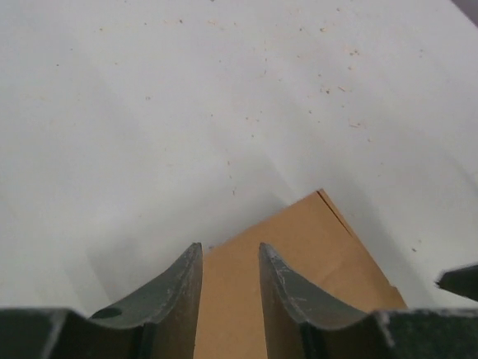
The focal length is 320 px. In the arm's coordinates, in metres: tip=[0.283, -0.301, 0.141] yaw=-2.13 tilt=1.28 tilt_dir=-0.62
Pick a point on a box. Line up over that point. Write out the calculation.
Box: pixel (308, 233)
Spot straight below the gripper: (208, 270)
Error right in the image ~ 0.077 m
Error up in the image ~ 0.030 m
Image right, in the arm's axes = (cos(yaw), sin(yaw)) = (cos(-2.13), sin(-2.13)) = (-0.531, -0.848)
Image up, in the arm's axes = (-sin(yaw), cos(yaw)) = (0.848, -0.531)
Move = error right * image right + error up * image up = 0.077 * (-0.531, -0.848) + 0.030 * (0.848, -0.531) = (-0.015, -0.081) m
New position = tip + move = (0.283, -0.301) + (-0.015, -0.081) = (0.268, -0.382) m
Length of the move = sqrt((-0.015)**2 + (-0.081)**2) = 0.082 m
Lined up already (within 0.02 m)? 0.082 >= 0.02, so no
